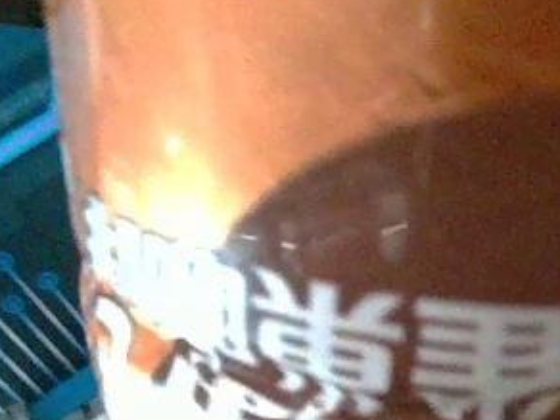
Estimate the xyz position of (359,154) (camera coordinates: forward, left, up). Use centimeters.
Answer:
(4.8, -0.5, 0.3)

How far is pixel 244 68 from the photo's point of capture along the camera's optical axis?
0.049 metres

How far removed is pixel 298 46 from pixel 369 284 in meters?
0.016

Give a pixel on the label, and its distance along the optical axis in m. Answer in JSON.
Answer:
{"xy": [468, 311], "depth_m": 0.048}

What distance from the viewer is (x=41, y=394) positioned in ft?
2.533

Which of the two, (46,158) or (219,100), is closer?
(219,100)

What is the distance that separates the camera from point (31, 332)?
2.461 feet

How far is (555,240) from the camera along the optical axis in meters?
0.046

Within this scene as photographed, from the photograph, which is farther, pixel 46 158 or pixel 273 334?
pixel 46 158

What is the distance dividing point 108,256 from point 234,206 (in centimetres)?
1.5

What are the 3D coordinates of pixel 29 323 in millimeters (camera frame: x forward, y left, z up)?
(746, 231, -108)

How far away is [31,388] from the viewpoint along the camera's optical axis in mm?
766

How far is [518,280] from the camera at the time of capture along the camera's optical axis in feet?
0.153

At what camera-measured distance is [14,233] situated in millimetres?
717

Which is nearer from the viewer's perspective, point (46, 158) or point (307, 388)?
point (307, 388)

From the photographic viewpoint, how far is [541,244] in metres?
0.046

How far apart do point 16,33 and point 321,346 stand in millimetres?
673
